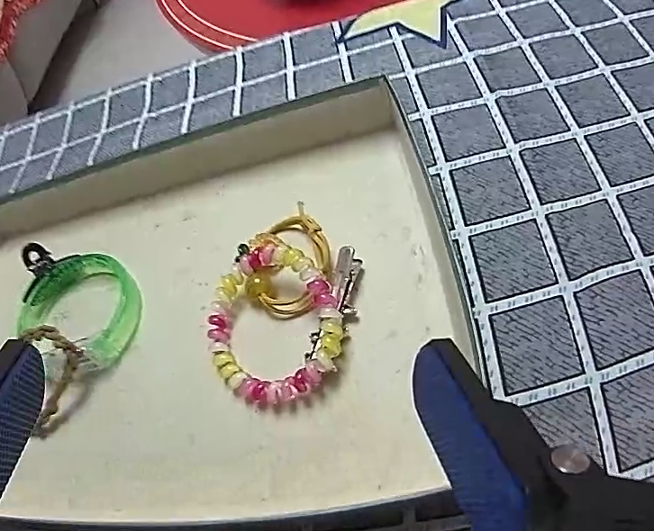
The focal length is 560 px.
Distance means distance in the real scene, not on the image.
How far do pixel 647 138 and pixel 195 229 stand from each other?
0.255 m

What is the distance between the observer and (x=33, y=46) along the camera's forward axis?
1.376 m

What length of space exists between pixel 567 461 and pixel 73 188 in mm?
322

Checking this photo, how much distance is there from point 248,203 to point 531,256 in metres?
0.154

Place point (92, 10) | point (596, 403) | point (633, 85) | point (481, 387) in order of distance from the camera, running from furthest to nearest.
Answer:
point (92, 10) > point (633, 85) > point (596, 403) > point (481, 387)

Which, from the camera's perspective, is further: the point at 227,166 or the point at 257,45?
the point at 257,45

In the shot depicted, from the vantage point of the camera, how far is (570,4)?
331 mm

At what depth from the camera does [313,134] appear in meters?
0.307

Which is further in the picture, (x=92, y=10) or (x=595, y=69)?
(x=92, y=10)

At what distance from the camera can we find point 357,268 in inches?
10.03

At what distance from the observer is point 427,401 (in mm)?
116

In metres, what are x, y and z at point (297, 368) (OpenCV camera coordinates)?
(-0.012, 0.045, 0.239)

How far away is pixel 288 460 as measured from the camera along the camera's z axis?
0.217 meters

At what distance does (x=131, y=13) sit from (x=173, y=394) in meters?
1.980

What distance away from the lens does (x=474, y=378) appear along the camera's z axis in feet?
0.333

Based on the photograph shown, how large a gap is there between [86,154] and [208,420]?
0.834 feet

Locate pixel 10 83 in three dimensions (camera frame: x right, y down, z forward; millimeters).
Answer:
(-822, -472, 1225)

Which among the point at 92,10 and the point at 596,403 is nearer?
the point at 596,403

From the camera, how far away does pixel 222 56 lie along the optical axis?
0.406 meters

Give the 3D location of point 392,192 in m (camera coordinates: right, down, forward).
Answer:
(0.034, -0.037, 0.283)

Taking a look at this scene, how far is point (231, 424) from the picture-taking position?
0.757 ft

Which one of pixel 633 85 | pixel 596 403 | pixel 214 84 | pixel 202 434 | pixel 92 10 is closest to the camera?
pixel 596 403

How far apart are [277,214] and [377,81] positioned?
9.0 cm
